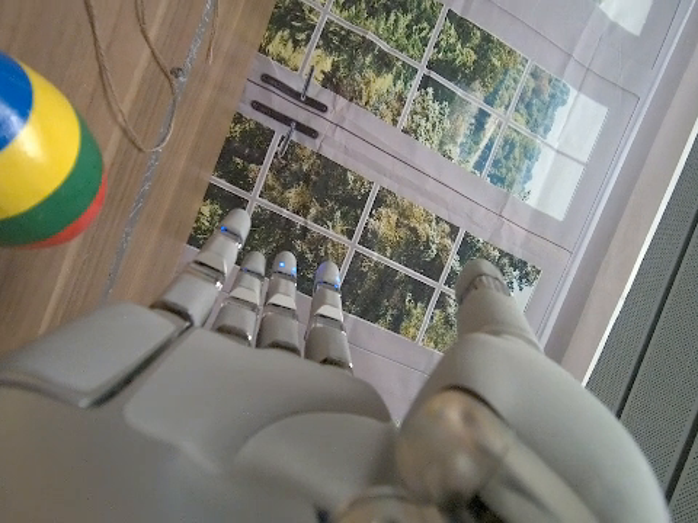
the point at (439, 305) camera depth: 68 cm.
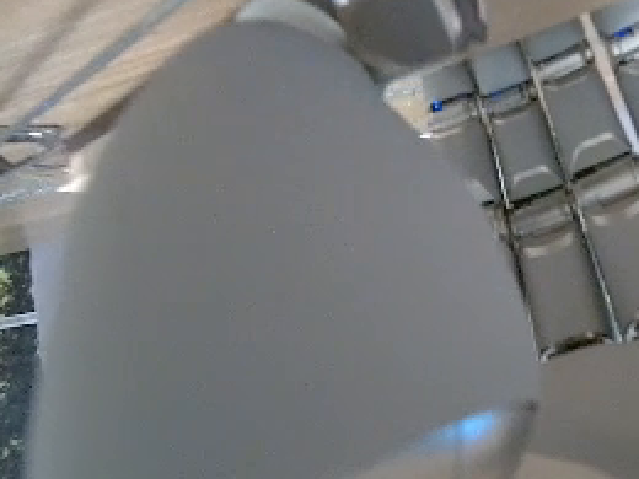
the point at (38, 153) camera depth: 32 cm.
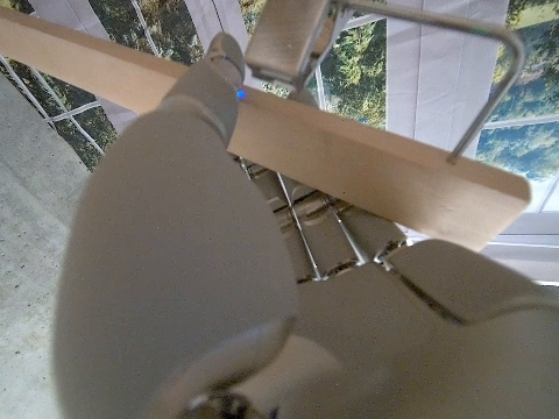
the point at (388, 192) camera depth: 11 cm.
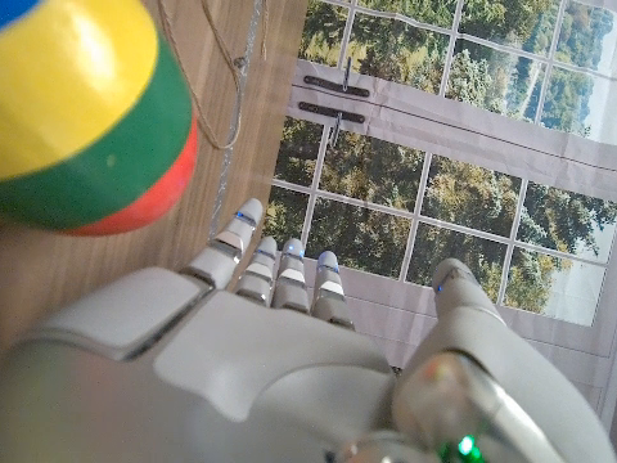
the point at (500, 277) camera depth: 53 cm.
